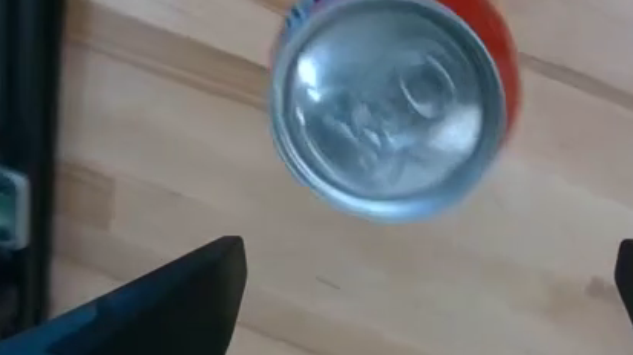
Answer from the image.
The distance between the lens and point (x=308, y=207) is 27 cm.
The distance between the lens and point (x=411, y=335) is 29 cm.
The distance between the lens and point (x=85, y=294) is 34 cm.
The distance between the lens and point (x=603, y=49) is 20 cm.
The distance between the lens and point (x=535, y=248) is 24 cm.
